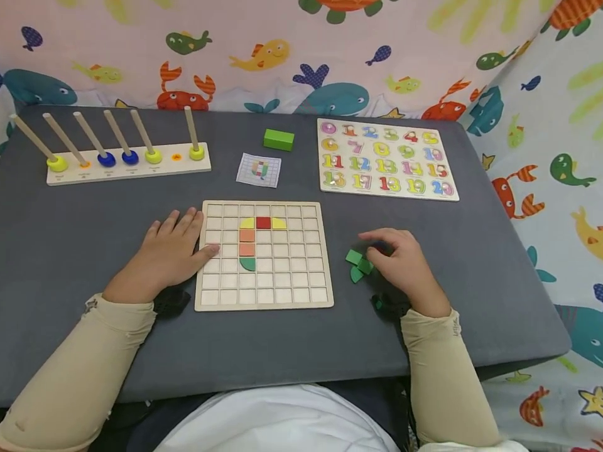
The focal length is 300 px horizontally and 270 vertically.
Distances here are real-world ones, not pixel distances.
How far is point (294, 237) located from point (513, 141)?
21.83 inches

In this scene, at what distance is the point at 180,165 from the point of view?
1.959 ft

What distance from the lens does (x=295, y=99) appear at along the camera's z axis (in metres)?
0.70

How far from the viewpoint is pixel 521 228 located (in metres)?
0.65

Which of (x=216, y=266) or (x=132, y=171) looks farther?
(x=132, y=171)

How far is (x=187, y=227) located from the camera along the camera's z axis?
1.676 feet

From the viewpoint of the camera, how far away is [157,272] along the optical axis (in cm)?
39.7

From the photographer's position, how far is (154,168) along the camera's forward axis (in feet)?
1.92

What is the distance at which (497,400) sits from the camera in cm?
66.3

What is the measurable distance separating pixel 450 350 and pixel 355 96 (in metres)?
0.59

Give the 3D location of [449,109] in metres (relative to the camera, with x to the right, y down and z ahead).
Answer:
(0.366, -0.321, 0.778)

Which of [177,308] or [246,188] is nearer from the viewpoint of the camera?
[177,308]

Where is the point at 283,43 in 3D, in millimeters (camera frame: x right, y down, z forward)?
(-35, -382, 574)

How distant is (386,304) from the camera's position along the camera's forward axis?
0.50 metres

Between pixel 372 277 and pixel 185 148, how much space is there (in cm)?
45.7

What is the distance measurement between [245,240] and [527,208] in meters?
0.56

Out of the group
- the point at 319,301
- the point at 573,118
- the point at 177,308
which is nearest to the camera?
the point at 177,308

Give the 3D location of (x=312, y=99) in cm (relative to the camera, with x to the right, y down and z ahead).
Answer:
(2.4, -32.3, 70.1)

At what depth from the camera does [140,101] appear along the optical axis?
65.9 cm

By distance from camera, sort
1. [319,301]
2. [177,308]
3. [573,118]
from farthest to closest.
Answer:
[573,118]
[319,301]
[177,308]

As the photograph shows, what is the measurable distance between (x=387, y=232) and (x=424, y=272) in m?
0.09

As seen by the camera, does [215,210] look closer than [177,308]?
No

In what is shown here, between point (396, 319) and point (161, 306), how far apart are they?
1.187 ft
